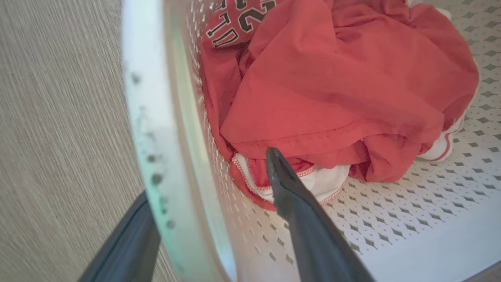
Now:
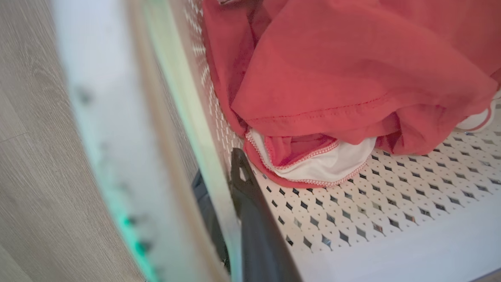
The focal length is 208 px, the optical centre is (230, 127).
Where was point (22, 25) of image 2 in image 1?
out of view
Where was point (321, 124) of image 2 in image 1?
moved
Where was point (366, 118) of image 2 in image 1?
moved
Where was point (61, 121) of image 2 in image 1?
[3, 269]
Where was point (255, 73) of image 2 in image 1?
moved
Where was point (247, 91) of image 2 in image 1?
moved
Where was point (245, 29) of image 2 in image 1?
moved
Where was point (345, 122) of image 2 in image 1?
moved
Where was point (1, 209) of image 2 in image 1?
out of view
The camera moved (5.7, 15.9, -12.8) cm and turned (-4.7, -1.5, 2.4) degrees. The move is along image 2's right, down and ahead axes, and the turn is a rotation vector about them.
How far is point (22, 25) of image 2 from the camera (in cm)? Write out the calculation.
Same point in image 1: out of view, so can't triangulate
Depth by eye ~ 31.1 cm
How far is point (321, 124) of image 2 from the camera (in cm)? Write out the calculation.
Same point in image 1: it moved, so can't triangulate
Depth by eye ~ 13.7 cm
